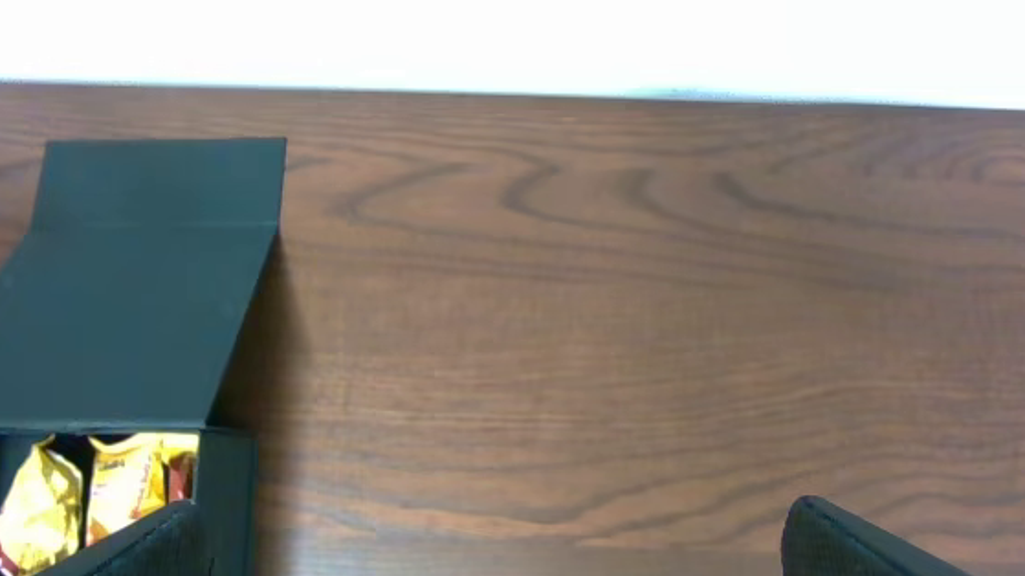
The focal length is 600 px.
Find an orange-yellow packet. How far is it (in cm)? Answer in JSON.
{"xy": [39, 520], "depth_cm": 38.4}
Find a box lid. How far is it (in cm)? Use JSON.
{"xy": [87, 347], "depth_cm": 38.6}
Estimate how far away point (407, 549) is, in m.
0.41
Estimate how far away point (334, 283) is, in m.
0.46
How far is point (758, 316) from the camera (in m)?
0.45
